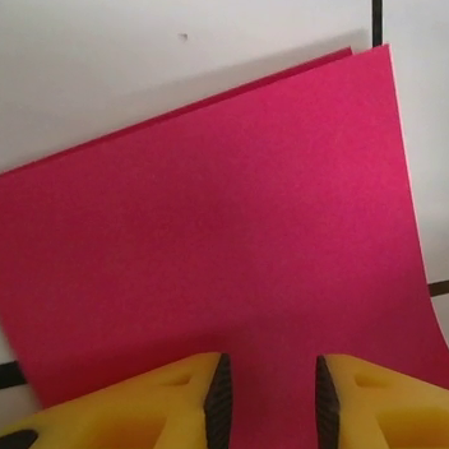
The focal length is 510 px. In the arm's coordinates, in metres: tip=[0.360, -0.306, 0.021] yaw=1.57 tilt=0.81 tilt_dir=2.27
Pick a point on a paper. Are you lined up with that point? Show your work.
Paper: pixel (206, 228)
Spot straight below the gripper: (238, 362)
Gap right in the image ≈ -0.007 m
Gap up in the image ≈ 0.027 m
Image right, in the arm's axes = (cos(yaw), sin(yaw)) = (cos(1.57), sin(1.57)) = (0.001, 1.000)
Image up, in the arm's axes = (-sin(yaw), cos(yaw)) = (-1.000, 0.001)
Move = gap right × image right + gap up × image up = -0.007 × (0.001, 1.000) + 0.027 × (-1.000, 0.001) = (-0.027, -0.007) m
Goal = tip + move = (0.360, -0.306) + (-0.027, -0.007) = (0.333, -0.313) m
Length of the move = √((-0.027)² + (-0.007)²) = 0.028 m
Lined up (within 0.02 m)? 0.028 ≥ 0.02, so no
